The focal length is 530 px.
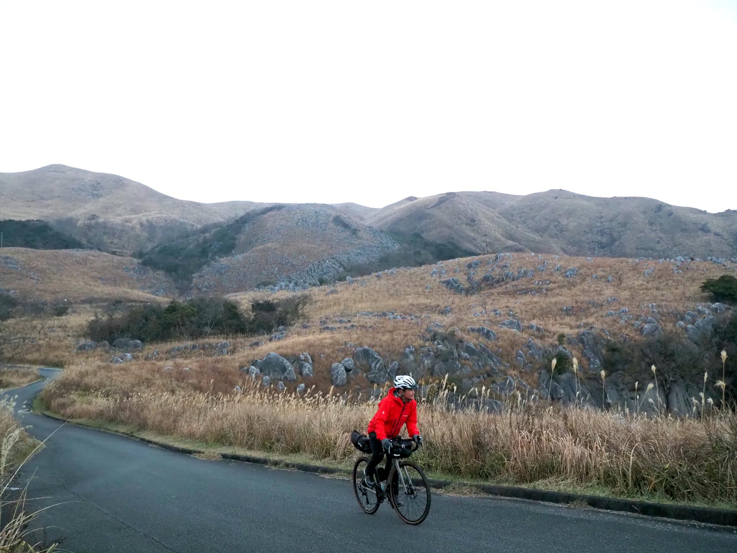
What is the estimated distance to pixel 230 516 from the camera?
21.6 feet

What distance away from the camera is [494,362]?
2722 centimetres

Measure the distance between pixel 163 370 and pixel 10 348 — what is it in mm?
20783

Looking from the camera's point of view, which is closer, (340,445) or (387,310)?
(340,445)

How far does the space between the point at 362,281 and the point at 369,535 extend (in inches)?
2079

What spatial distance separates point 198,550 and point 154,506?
2.24 metres

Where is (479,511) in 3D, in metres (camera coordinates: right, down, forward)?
(1.31, 2.79, 6.33)

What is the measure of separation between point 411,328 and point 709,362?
602 inches

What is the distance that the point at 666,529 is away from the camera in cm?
533

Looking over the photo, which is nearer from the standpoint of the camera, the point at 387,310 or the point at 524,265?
the point at 387,310

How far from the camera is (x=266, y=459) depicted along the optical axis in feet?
33.6

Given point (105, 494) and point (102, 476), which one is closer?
point (105, 494)

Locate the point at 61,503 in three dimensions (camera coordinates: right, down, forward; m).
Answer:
(-3.67, 2.71, 6.39)

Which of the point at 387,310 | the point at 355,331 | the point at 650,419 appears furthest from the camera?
the point at 387,310

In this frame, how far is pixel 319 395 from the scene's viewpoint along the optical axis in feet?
41.9

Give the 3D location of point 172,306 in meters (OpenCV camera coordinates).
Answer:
(-15.07, 2.28, 41.09)

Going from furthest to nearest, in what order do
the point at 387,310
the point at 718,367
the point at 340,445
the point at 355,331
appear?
the point at 387,310
the point at 355,331
the point at 718,367
the point at 340,445

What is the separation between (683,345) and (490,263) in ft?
110

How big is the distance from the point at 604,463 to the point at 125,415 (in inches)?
614

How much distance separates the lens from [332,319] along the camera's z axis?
39031 millimetres

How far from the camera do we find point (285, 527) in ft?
19.9

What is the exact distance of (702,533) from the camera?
5.17 meters

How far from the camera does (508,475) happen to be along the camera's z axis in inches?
292
